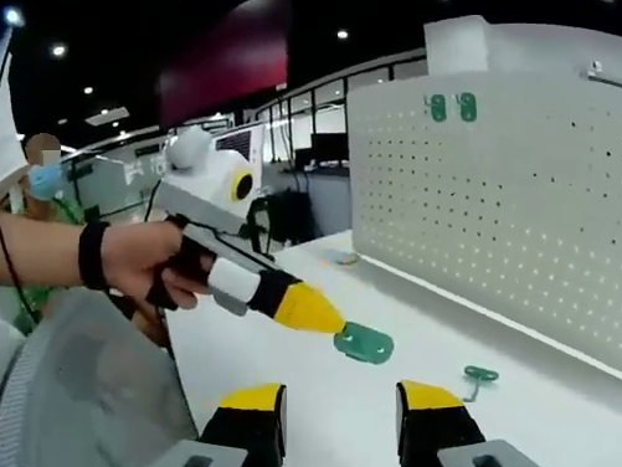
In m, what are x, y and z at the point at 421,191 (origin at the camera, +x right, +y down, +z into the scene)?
(0.182, -0.073, 0.408)

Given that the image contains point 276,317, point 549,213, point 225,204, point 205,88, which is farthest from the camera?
point 205,88

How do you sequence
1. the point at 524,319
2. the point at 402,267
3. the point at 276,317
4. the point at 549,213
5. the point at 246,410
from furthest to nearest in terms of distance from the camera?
the point at 402,267, the point at 524,319, the point at 549,213, the point at 276,317, the point at 246,410

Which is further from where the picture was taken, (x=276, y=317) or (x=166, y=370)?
(x=166, y=370)

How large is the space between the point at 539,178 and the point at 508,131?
2.93 inches

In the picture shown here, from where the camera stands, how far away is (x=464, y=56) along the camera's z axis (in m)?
1.84

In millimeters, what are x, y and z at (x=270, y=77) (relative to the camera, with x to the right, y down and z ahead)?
(-118, -412, 601)

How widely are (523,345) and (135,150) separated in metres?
6.24

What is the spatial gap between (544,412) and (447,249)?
29.5 centimetres

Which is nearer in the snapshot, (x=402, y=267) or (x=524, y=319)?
(x=524, y=319)

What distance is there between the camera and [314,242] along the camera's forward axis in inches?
27.68

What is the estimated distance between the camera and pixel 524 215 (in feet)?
0.86

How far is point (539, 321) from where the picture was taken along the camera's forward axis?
0.26 meters

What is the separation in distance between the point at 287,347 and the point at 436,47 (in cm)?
307.7

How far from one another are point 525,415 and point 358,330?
8.96 inches

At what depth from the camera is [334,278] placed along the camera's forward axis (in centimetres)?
50.7

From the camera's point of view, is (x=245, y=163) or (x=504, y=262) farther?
(x=504, y=262)

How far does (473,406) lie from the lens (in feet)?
0.64

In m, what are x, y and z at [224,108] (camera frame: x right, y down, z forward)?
(-0.281, -0.398, 0.736)

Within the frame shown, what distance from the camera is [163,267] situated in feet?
0.64

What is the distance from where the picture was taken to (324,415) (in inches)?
8.80

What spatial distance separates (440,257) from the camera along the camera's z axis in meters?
0.40

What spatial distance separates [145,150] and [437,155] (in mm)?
5999
